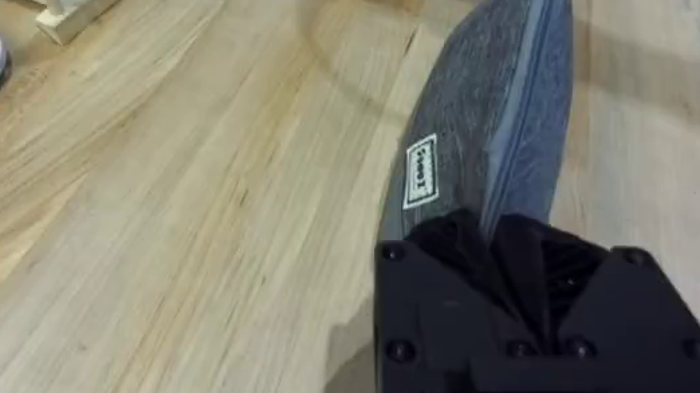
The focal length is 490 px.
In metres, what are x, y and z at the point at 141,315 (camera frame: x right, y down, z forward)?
(-0.096, 0.055, 0.230)

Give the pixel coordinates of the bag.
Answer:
(490, 114)

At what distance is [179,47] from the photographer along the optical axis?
32.6 cm

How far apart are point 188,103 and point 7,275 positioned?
0.428 ft

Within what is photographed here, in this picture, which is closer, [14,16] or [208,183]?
[208,183]

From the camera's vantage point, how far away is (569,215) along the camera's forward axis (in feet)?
0.941

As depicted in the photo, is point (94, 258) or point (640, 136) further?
point (640, 136)

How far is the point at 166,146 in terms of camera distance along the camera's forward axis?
11.10 inches

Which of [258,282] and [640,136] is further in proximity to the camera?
[640,136]

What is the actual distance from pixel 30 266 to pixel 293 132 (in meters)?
0.150

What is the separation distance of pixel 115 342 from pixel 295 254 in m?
0.090

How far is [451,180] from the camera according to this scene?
0.201 m

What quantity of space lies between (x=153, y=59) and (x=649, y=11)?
40.6 cm

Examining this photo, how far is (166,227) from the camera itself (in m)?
0.255

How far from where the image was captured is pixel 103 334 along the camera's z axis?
223 millimetres

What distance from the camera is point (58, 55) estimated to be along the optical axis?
310 mm

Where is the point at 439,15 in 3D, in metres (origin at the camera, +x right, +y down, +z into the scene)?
(0.070, -0.141, 0.376)

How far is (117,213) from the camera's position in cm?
25.6
